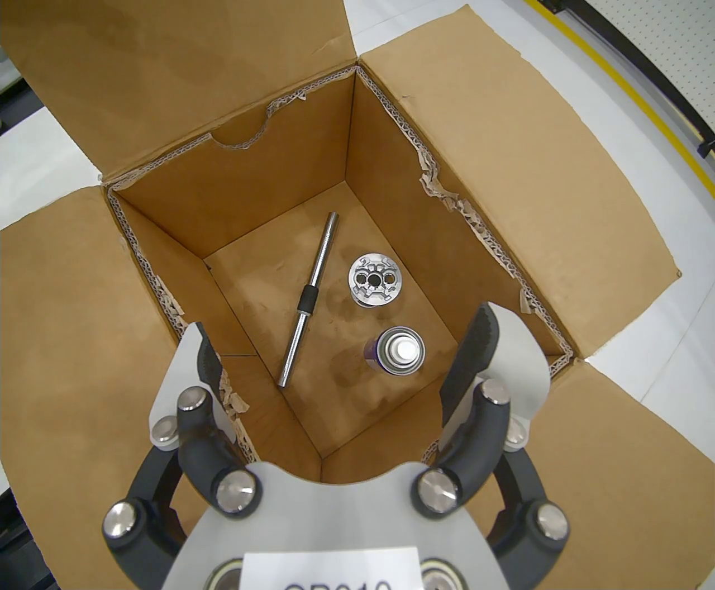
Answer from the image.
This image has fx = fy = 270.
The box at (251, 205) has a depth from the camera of three hundred ten millimetres.
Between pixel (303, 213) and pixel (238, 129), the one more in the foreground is pixel (238, 129).
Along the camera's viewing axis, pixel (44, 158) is three hundred fifty-nine millimetres out.
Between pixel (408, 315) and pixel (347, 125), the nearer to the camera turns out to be pixel (347, 125).
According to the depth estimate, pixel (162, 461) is eighty millimetres from the camera.
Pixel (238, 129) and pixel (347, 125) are one hundred nineteen millimetres apart.
